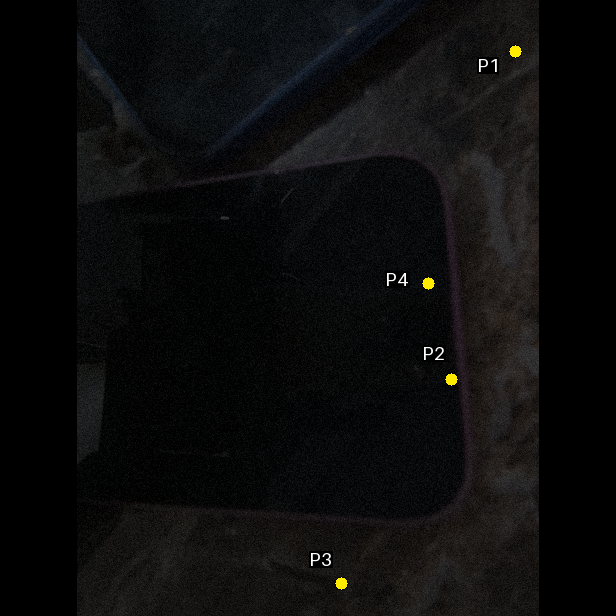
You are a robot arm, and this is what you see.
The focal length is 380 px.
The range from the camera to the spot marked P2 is 0.07 meters.
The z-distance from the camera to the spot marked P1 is 0.08 meters.
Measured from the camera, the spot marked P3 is 0.08 meters away.
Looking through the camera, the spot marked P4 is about 0.07 meters away.
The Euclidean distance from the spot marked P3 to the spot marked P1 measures 0.12 meters.
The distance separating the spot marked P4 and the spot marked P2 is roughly 0.02 meters.
